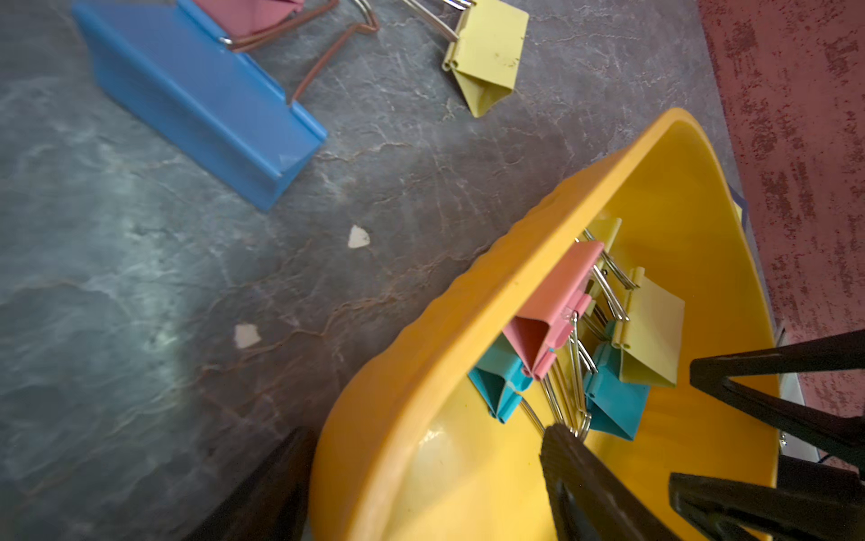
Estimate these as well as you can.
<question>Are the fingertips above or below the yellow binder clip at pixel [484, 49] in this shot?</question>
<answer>below</answer>
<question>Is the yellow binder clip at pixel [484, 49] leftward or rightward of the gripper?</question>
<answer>right</answer>
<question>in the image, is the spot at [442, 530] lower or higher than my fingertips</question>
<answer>lower</answer>
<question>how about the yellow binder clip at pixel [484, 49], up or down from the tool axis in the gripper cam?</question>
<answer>up</answer>
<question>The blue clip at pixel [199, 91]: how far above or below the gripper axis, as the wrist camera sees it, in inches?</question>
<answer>up by 3.6in</answer>
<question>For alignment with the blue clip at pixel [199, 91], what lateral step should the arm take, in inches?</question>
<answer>left by 2.3in</answer>
